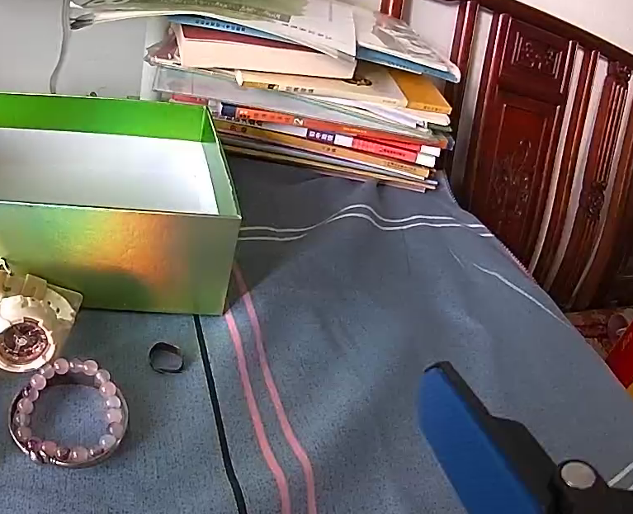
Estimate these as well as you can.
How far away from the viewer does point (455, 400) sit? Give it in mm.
96 mm

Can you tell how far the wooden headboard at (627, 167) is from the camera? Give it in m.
0.981 m

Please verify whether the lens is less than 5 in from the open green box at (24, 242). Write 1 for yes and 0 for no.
0

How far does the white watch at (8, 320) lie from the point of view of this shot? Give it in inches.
8.0 in

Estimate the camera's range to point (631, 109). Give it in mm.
928 mm

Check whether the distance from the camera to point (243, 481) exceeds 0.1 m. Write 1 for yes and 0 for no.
1

